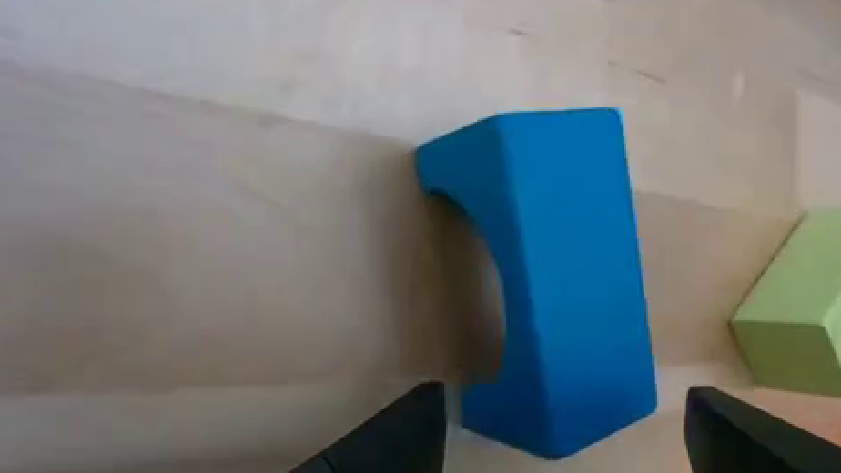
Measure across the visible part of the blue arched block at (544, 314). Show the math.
True size: about 6.0 cm
Endpoints: (514, 113), (565, 454)
Size in pixels = sqrt((565 - 514)^2 + (454 - 113)^2) = 345 px
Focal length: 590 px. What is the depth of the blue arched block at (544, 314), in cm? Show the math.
Distance = focal length * true size / size in pixels = 590 * 6.0 / 345 = 10.3 cm
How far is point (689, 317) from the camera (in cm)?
17.2
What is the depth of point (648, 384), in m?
0.12
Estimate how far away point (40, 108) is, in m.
0.09
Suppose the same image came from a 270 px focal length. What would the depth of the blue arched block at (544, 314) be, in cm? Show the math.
Distance = focal length * true size / size in pixels = 270 * 6.0 / 345 = 4.7 cm
